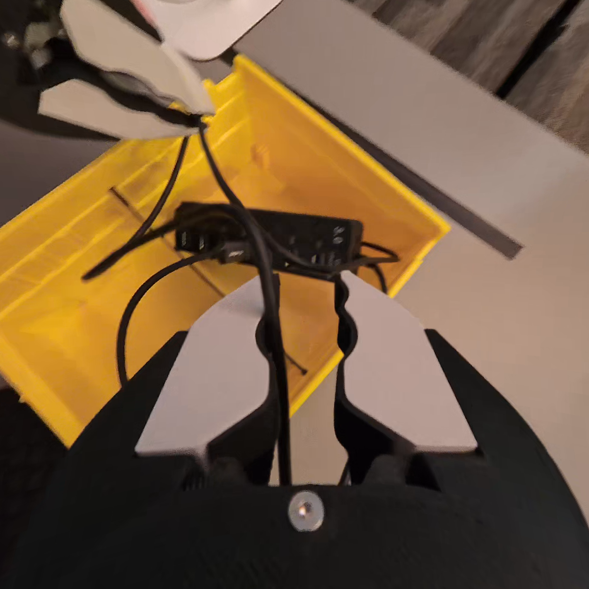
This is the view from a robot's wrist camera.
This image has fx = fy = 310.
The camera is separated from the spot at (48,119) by 0.176 m.
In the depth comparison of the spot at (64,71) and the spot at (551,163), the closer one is the spot at (64,71).
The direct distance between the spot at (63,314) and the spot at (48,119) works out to 0.176 m.
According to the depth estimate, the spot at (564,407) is 0.287 m from the camera.
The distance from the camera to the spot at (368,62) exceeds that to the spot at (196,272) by 0.071 m.
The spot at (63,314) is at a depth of 0.290 m.
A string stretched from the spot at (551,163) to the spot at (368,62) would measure 0.249 m.
